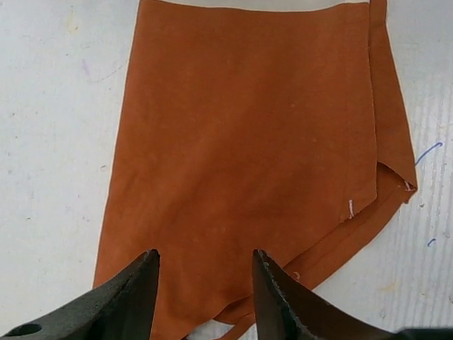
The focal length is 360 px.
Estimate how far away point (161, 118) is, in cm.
22.4
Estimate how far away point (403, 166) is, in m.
0.18
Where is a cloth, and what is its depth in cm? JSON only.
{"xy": [264, 137], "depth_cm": 20.4}
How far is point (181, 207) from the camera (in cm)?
21.5
